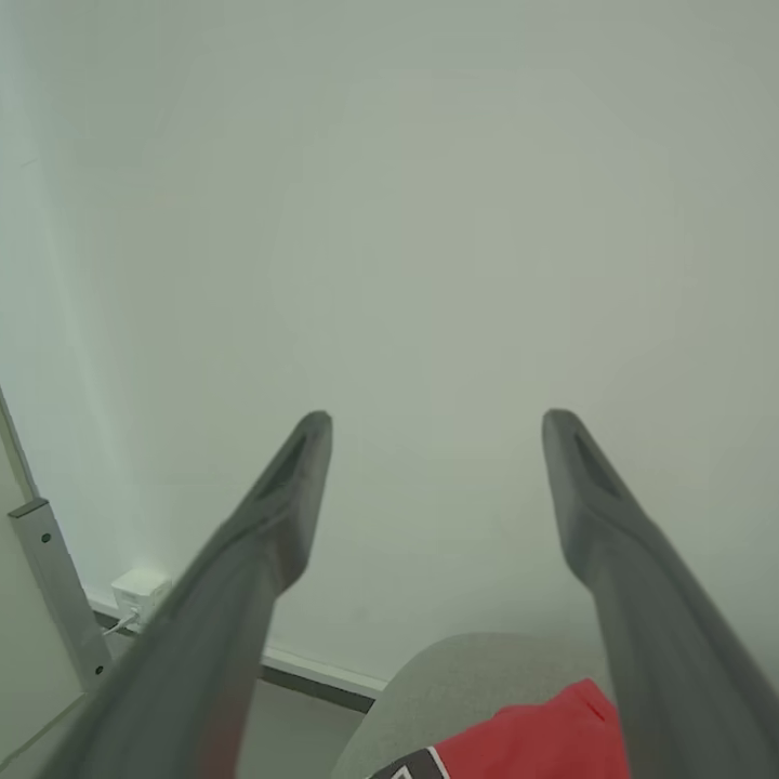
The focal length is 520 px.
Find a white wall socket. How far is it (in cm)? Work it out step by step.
Position in the image: (141, 588)
Edges: (121, 616), (151, 570)
Size in the image = √((151 − 121)² + (616 − 570)²) = 55 px
Physical size ≈ 8.0 cm
Distance = focal length × physical size / size in the image = 520 × 8.0 / 55 = 75.6 cm
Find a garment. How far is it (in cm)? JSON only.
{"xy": [554, 739], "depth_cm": 29.5}
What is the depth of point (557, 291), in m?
0.455
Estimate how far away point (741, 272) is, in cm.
39.9
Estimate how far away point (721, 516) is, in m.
0.454
